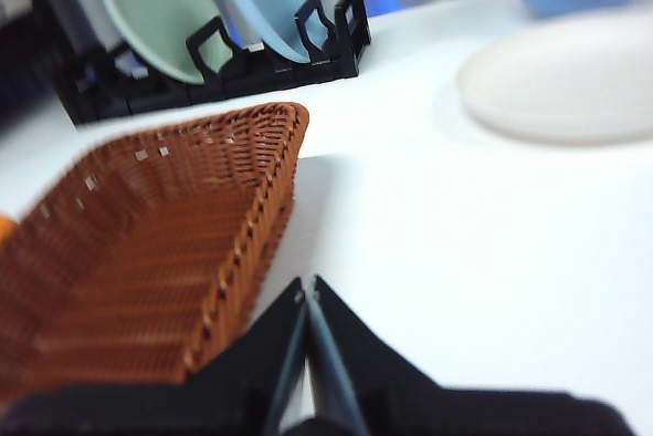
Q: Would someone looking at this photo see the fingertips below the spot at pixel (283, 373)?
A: No.
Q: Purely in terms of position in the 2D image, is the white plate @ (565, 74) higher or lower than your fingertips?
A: Higher.
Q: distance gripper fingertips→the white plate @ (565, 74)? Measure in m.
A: 0.377m.
